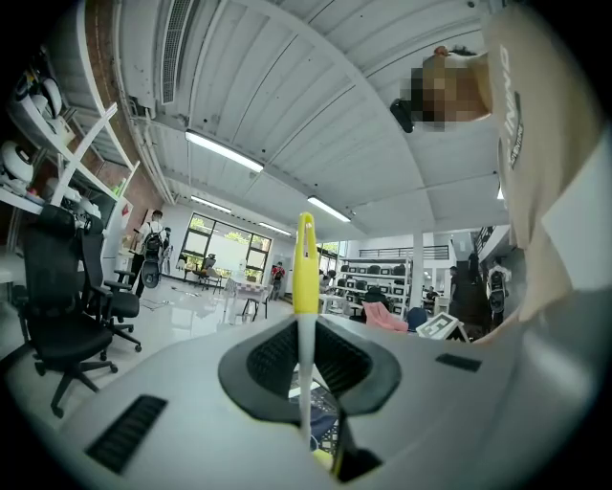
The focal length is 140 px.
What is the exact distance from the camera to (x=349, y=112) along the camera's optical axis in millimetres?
1277

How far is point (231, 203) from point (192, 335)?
10.851 feet

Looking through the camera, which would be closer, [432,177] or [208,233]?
[432,177]

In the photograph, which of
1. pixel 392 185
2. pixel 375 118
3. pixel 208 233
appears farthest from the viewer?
pixel 208 233

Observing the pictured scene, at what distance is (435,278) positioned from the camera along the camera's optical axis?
20.785 feet

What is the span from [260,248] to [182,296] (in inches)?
139.22

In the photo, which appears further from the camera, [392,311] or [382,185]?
[392,311]

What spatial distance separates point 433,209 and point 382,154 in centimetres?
193.7

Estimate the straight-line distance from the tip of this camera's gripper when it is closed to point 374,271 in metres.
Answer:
3.844

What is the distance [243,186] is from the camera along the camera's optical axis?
3192 millimetres

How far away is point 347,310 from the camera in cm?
329.9

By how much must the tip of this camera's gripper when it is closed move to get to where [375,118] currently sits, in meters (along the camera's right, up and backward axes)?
(0.808, 1.507, -1.145)

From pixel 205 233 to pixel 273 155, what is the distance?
4.458m

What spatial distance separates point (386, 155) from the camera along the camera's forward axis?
5.639ft

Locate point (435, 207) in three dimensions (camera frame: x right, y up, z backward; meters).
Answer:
(2.784, 0.782, -2.404)

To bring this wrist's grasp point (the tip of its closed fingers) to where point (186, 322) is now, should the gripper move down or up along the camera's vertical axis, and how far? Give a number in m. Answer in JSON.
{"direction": "down", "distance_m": 1.199}

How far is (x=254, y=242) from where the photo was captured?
5.824 m

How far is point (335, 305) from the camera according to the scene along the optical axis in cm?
423.4

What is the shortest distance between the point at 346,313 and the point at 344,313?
0.205 ft

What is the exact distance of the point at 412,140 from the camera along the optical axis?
1.346m

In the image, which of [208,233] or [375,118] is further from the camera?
[208,233]

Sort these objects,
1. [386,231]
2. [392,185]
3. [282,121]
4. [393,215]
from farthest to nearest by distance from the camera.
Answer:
[386,231] → [393,215] → [392,185] → [282,121]

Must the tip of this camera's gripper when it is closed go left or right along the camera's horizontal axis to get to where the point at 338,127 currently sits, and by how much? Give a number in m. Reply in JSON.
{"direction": "right", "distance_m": 0.413}

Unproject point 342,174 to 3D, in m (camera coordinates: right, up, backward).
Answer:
(0.668, 1.214, -2.345)

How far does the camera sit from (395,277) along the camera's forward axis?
2.939 metres

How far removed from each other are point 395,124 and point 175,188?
18.906ft

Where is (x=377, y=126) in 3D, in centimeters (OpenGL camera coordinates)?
(87.6, 141.6, -135.2)
